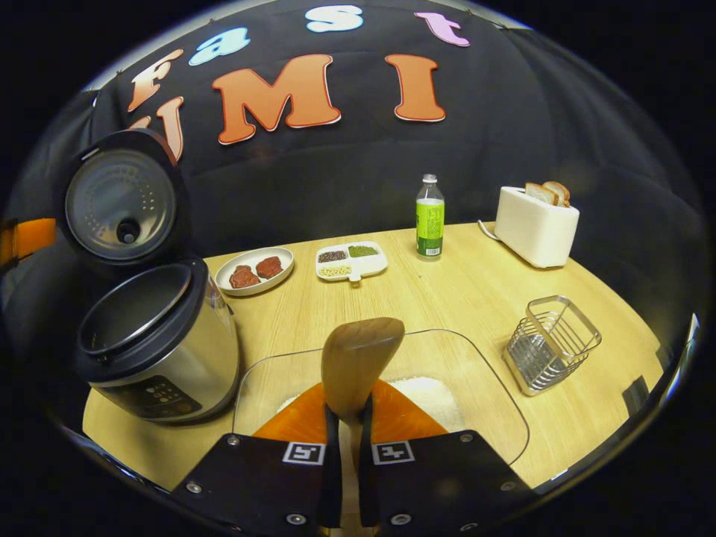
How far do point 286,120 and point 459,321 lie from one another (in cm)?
69.0

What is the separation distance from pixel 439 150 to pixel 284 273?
1.977ft

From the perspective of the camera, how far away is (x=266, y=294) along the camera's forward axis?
475 mm

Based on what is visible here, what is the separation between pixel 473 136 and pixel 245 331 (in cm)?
86.2

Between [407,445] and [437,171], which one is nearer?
[407,445]

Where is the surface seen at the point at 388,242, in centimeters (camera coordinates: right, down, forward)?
(8.5, -8.2, 64.6)

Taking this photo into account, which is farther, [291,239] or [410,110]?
[291,239]

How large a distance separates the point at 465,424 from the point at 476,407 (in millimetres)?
28

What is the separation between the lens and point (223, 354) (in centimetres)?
22.4

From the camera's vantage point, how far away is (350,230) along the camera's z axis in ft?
2.436

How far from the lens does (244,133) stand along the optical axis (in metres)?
0.521

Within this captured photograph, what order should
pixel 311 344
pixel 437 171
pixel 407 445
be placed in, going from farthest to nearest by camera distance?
1. pixel 437 171
2. pixel 311 344
3. pixel 407 445

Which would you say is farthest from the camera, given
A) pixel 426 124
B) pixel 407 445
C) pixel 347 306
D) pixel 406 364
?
pixel 426 124

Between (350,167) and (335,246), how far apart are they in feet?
0.887

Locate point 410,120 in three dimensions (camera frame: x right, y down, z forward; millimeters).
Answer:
(159, -492, 561)

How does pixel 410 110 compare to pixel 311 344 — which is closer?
pixel 311 344

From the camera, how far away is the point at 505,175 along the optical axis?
66.1 centimetres

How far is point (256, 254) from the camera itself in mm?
614

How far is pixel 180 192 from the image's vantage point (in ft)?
0.842

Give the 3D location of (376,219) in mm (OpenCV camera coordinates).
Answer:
(58, -173, 730)

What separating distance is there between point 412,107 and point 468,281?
0.578 m

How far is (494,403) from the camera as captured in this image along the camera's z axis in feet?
0.667

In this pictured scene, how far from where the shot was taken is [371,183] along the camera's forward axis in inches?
26.20
